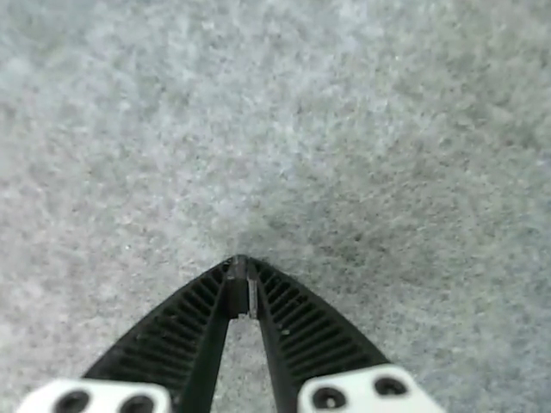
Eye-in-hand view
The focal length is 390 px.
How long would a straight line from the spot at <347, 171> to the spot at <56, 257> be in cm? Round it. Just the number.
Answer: 9
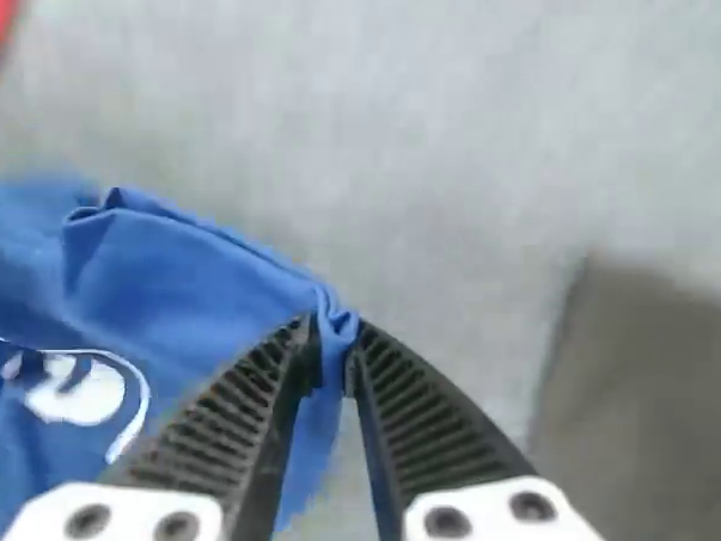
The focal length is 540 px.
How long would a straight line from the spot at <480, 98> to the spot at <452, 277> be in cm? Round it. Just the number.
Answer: 10
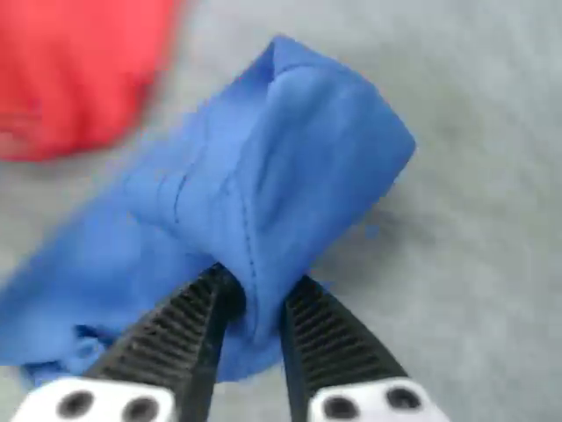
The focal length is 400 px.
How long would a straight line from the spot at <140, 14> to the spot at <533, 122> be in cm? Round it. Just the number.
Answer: 20
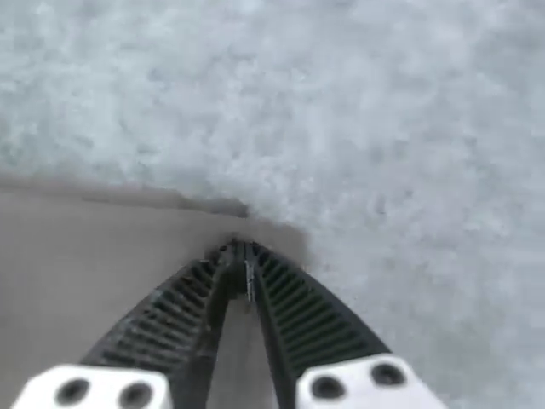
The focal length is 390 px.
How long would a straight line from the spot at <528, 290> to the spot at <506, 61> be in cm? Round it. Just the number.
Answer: 9
